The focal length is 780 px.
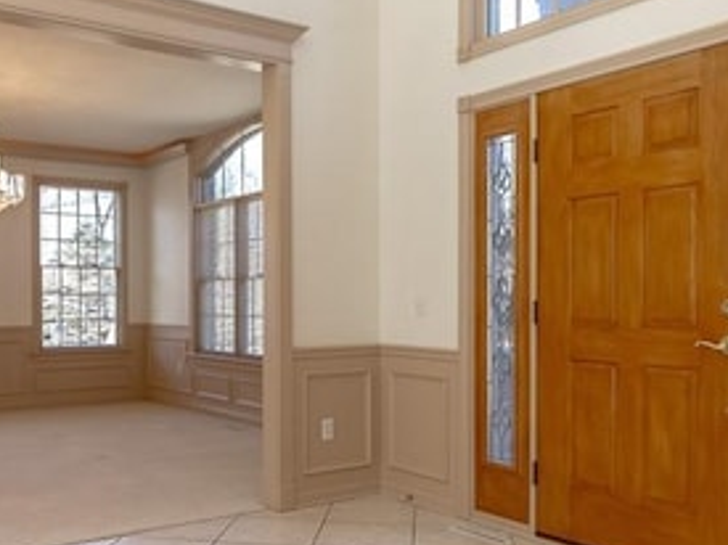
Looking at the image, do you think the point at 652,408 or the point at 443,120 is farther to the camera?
the point at 443,120

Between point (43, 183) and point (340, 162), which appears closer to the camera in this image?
point (340, 162)

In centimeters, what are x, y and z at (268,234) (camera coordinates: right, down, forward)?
(-52, -20, 411)

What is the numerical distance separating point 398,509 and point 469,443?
54 cm

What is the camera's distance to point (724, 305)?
311 centimetres

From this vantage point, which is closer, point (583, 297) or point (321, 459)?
point (583, 297)

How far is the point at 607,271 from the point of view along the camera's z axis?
3.48 m

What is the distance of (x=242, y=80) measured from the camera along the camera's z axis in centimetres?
612

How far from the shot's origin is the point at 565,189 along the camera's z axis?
12.0ft

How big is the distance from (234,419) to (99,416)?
4.53 ft

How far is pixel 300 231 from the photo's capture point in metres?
4.19

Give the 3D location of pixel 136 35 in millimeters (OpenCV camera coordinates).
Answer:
(-1093, -1120, 3655)

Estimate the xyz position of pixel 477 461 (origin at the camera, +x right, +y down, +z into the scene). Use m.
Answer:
(0.56, 0.97, 4.00)

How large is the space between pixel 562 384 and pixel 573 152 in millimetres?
1048

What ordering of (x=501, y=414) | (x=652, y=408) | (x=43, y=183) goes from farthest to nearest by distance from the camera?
(x=43, y=183) > (x=501, y=414) > (x=652, y=408)

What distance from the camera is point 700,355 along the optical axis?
318cm

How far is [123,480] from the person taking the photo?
4719mm

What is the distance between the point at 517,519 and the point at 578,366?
835 millimetres

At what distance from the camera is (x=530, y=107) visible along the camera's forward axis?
12.5ft

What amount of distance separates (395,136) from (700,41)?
169 centimetres

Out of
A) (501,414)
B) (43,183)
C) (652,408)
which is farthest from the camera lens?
(43,183)

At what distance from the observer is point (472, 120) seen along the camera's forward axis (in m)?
4.08

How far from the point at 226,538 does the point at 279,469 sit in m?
0.56
